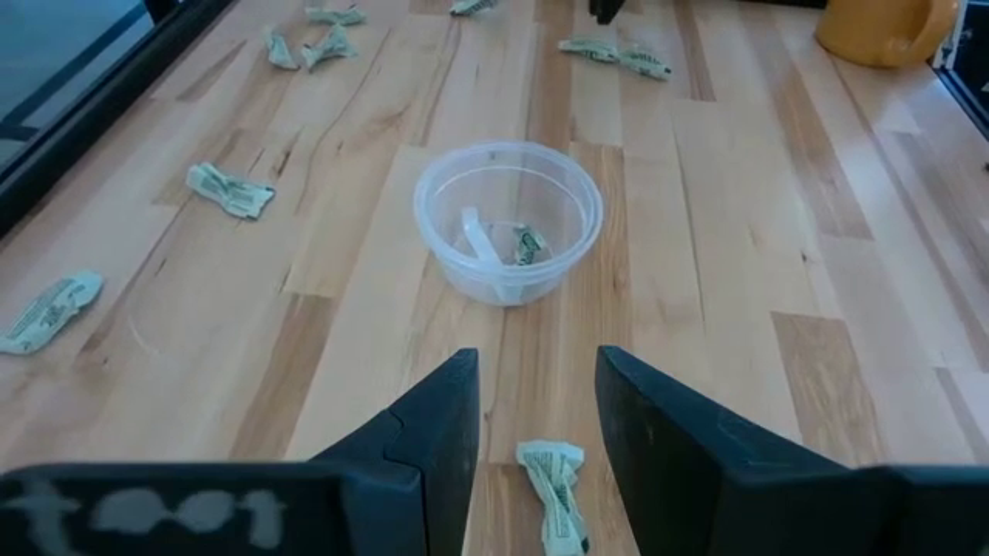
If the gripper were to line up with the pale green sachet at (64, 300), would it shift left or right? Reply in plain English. The answer is left.
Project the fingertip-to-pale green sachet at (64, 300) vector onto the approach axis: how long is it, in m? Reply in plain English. Approximately 0.164 m.
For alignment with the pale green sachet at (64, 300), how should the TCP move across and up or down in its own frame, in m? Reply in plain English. The gripper should go 0.258 m left and 0.050 m down.
